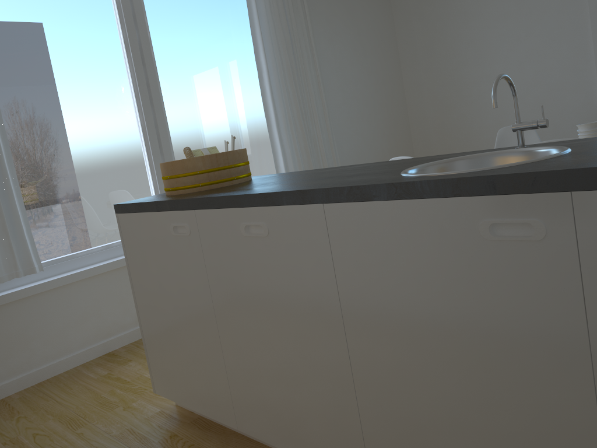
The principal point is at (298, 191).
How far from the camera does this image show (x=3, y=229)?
2.71m

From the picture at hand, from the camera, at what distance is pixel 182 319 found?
197cm

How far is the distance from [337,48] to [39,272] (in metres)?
3.26

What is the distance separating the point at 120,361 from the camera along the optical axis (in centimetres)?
299

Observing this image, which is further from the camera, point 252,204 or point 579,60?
point 579,60

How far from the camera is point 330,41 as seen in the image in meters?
4.83

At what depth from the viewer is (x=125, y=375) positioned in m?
2.77

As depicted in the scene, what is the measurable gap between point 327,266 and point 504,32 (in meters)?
4.24

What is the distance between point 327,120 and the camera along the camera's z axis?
462 centimetres

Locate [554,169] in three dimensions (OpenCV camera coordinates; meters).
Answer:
(0.47, -0.04, 0.94)

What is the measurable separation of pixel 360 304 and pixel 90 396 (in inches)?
74.6

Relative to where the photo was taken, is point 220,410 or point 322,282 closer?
point 322,282

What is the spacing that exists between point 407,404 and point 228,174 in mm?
1152

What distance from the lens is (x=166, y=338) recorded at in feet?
6.86

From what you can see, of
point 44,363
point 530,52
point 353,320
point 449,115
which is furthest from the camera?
point 449,115

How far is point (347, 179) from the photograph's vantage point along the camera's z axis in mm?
1457

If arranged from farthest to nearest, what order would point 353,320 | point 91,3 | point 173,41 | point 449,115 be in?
point 449,115, point 173,41, point 91,3, point 353,320

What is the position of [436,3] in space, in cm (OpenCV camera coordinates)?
(140, -189, 521)

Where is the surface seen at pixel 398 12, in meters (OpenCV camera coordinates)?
(1.07, -1.92, 5.53)

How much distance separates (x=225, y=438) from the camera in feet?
6.55

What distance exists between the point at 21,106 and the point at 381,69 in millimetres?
3519

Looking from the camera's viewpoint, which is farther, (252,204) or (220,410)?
(220,410)

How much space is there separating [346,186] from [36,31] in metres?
2.63
